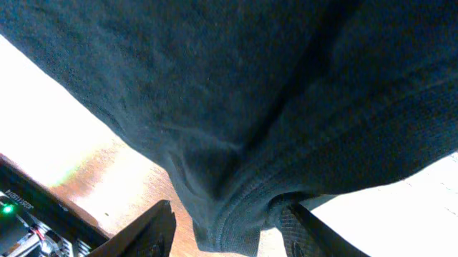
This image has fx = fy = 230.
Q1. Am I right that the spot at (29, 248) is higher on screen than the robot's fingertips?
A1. no

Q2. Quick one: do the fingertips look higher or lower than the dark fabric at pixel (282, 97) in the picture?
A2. lower

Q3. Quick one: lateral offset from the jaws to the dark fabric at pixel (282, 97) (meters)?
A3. 0.019 m right

